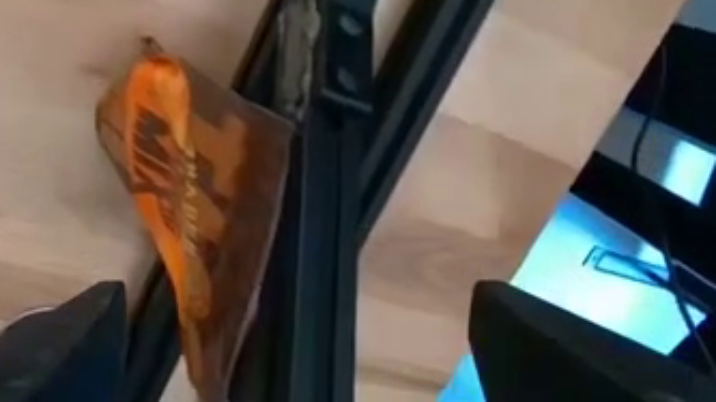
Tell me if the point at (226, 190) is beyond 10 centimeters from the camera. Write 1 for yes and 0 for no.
1

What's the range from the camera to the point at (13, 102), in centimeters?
22.7 centimeters

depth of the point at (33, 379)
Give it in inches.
2.6 inches

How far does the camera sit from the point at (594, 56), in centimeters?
33.3 centimeters

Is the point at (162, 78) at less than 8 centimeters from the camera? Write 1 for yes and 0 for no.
0

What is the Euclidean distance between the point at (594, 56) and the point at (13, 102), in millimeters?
250 millimeters

